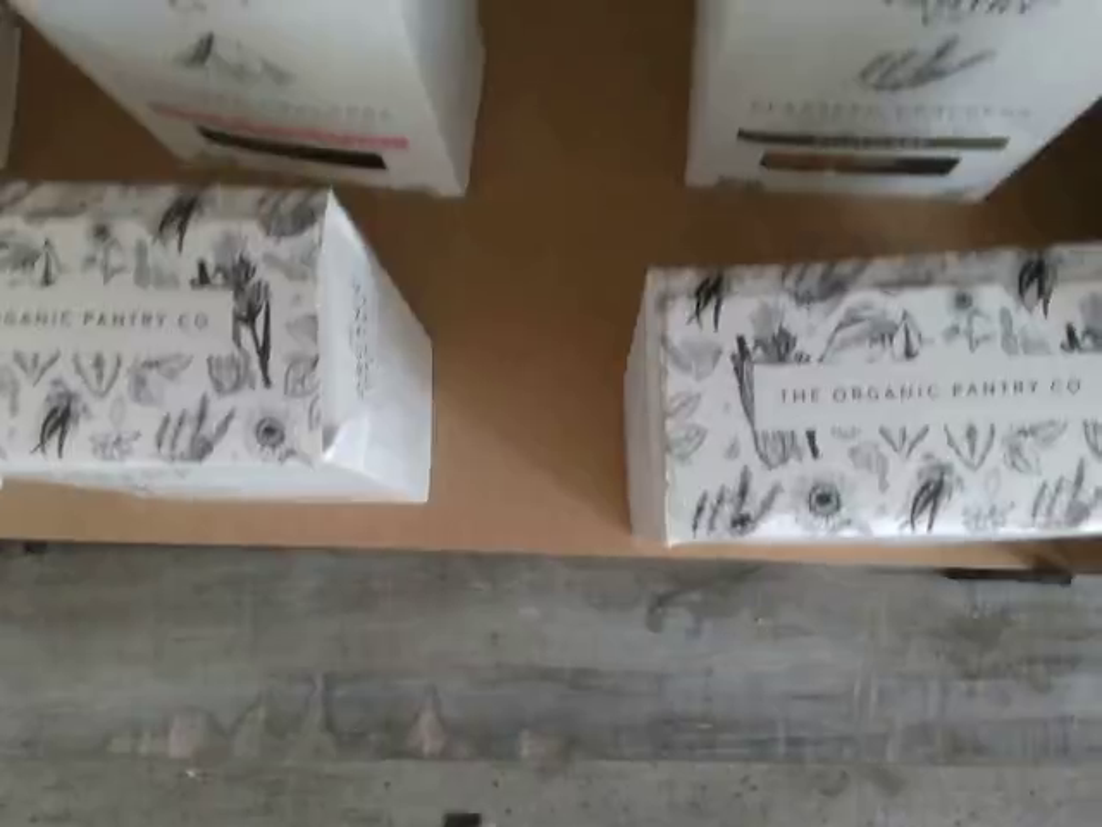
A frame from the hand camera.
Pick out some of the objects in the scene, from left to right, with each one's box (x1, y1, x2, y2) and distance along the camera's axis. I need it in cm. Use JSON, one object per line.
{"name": "white patterned box", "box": [0, 183, 432, 501], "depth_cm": 23.6}
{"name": "white patterned box", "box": [12, 0, 484, 196], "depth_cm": 33.4}
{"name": "white patterned box", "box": [625, 246, 1102, 544], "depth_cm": 23.2}
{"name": "white patterned box", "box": [687, 0, 1102, 200], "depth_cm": 33.8}

